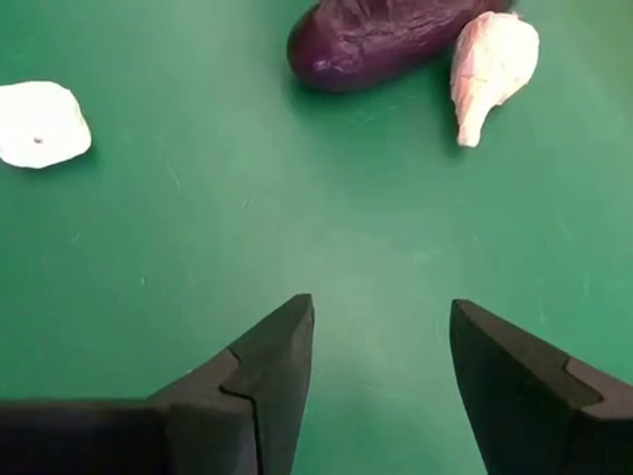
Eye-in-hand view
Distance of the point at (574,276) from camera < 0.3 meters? yes
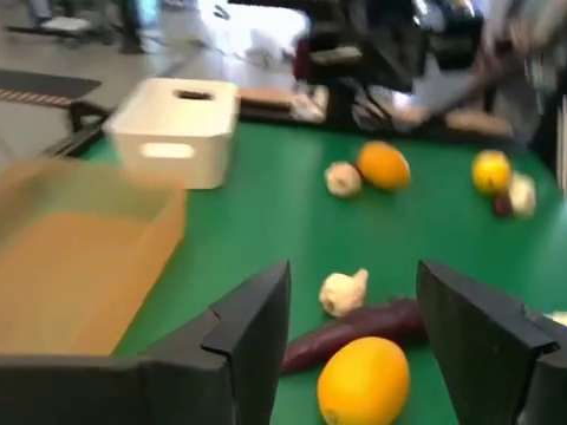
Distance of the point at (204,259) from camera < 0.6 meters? yes
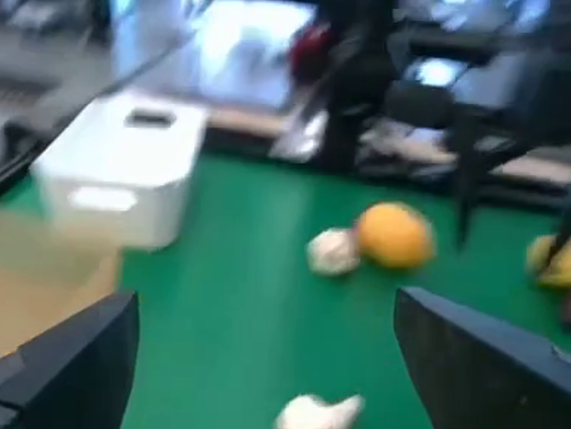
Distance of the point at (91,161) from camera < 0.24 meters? no
